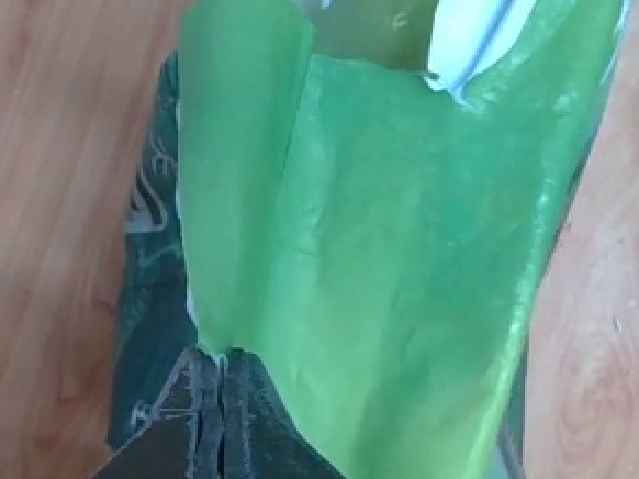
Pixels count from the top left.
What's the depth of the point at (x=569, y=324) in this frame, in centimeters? Estimated at 41.0 centimeters.
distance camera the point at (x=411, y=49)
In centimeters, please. Looks like 19.2 centimeters.
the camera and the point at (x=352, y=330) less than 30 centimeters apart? Yep
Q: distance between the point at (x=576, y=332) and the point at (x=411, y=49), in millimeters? They're about 248 millimeters apart.
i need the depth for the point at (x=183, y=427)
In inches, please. It's roughly 4.2 inches from the lens.
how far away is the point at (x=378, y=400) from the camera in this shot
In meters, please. I'd say 0.182 meters.
